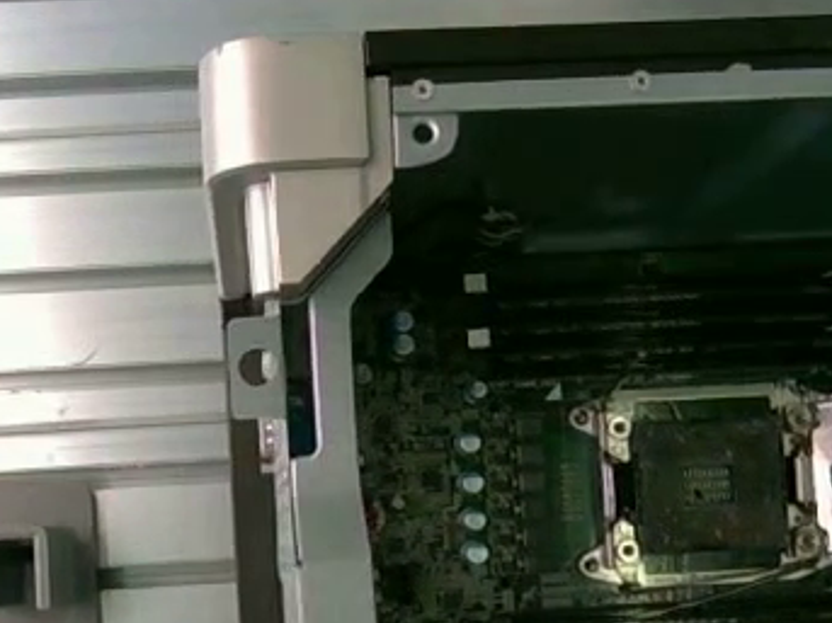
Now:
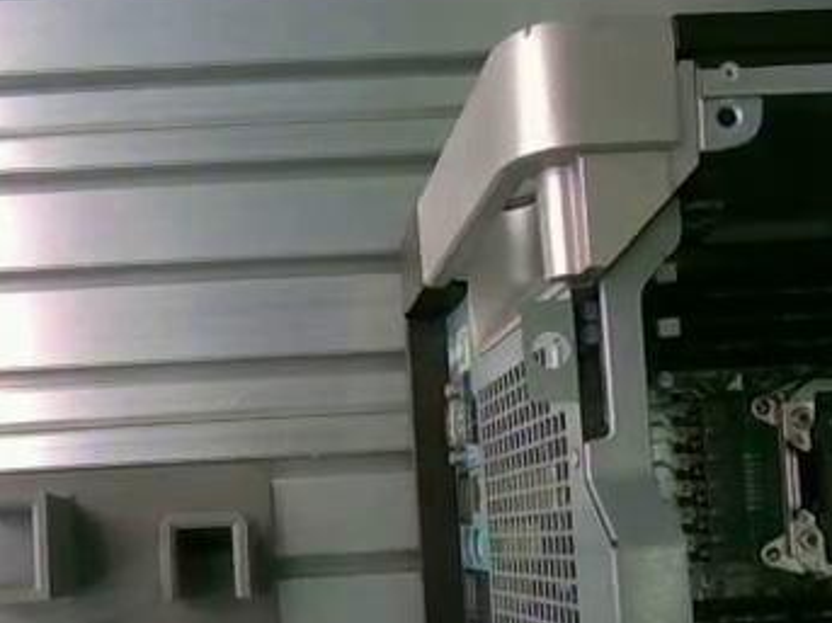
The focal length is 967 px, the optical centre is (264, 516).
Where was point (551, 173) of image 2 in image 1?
[254, 190]
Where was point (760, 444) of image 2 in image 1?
[578, 455]
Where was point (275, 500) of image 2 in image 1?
[97, 511]
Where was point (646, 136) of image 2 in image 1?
[336, 154]
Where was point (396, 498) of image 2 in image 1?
[221, 508]
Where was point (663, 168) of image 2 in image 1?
[355, 185]
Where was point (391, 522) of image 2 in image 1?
[215, 532]
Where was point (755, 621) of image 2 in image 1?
out of view
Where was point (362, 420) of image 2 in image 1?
[186, 430]
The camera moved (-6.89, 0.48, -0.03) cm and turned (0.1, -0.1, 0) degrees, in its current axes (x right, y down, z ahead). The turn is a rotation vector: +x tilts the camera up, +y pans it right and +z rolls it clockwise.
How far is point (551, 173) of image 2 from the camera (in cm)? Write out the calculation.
Same point in image 1: (254, 190)
Lens distortion: small
Corrected for the turn = (254, 190) rotated by (-0.1, 0.1, 0) degrees = (256, 192)
Disparity in x = 256 − 551 = -295 px
Pixels from centre = 256 − 264 = -8 px
Depth = (focal length × move right − pixels from centre × move ahead) ÷ disparity = (967 × (-6.89) − (-8) × (-0.03)) ÷ (-295) = (-6662.63 − 0.24) ÷ (-295) = -6662.87 ÷ (-295) = 22.6 cm
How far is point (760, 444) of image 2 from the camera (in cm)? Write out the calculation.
Same point in image 1: (578, 455)
Lens distortion: small
Corrected for the turn = (578, 455) rotated by (-0.1, 0.1, 0) degrees = (580, 457)
Disparity in x = 580 − 760 = -180 px
Pixels from centre = 580 − 264 = 316 px
Depth = (focal length × move right − pixels from centre × move ahead) ÷ disparity = (967 × (-6.89) − 316 × (-0.03)) ÷ (-180) = (-6662.63 − (-9.48)) ÷ (-180) = -6653.15 ÷ (-180) = 37.0 cm
